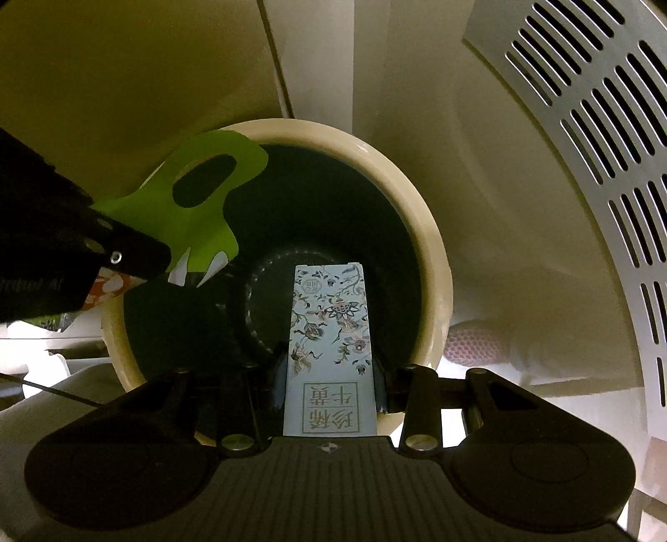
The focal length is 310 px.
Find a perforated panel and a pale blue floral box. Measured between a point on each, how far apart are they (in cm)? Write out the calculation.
Perforated panel: at (584, 146), depth ≈ 8.6 cm
Pale blue floral box: at (329, 329), depth ≈ 12.7 cm
Gap across the image ≈ 12.6 cm
Depth gap = 12.7 - 8.6 = 4.1 cm
Total distance = √(gap across the image² + depth gap²) = √(12.6² + 4.1²) = 13.3 cm
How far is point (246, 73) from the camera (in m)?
0.18
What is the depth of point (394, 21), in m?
0.14
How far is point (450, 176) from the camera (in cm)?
20.1
